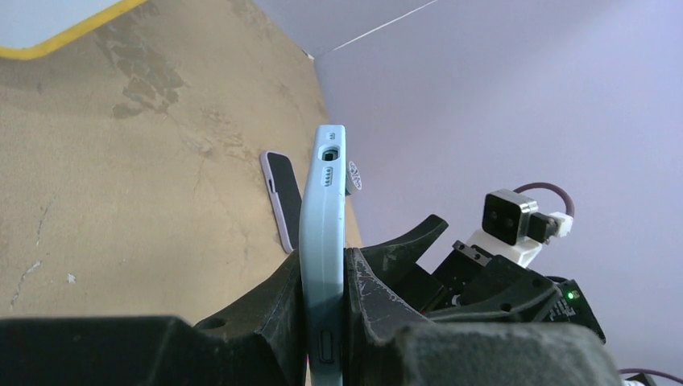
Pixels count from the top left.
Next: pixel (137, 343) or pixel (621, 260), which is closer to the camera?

pixel (137, 343)

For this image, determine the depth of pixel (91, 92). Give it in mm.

276 mm

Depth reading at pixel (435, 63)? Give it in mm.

804 mm

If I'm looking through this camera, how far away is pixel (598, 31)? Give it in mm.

690 mm

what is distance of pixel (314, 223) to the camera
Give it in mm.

92 mm

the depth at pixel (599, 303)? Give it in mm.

656 mm

